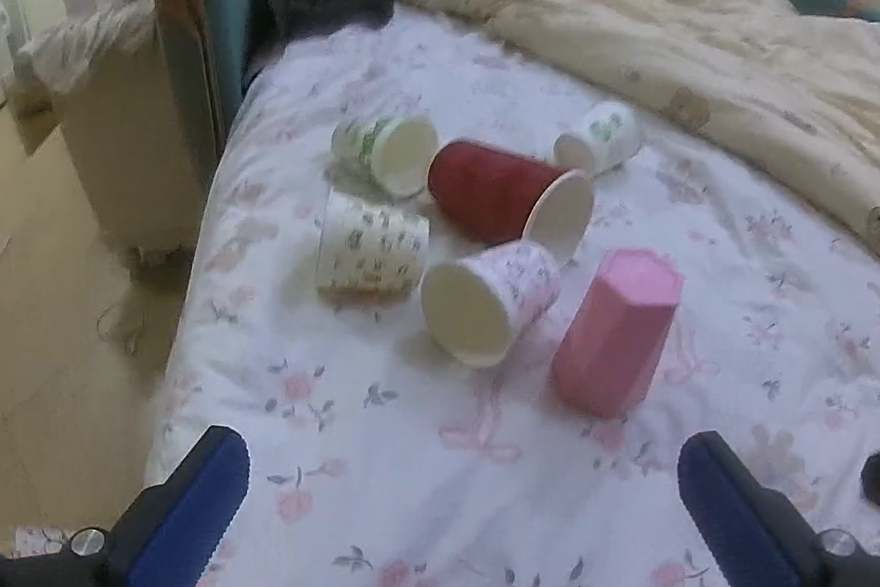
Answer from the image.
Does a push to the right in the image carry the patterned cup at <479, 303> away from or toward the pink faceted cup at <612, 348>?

toward

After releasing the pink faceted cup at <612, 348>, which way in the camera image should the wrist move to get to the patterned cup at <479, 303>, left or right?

left

